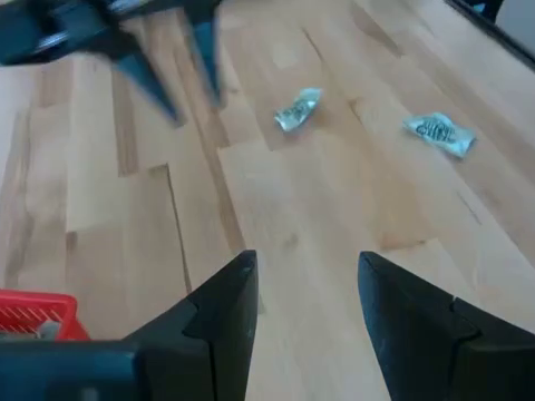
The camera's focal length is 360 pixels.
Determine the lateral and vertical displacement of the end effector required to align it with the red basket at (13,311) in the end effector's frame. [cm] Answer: 15.7 left; 6.9 down
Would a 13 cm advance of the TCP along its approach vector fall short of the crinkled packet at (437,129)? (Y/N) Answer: Y
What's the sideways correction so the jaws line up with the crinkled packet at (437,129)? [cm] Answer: 12.6 right
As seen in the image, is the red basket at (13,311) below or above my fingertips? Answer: below
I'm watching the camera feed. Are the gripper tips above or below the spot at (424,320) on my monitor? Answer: above
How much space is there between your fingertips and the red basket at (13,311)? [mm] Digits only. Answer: 186
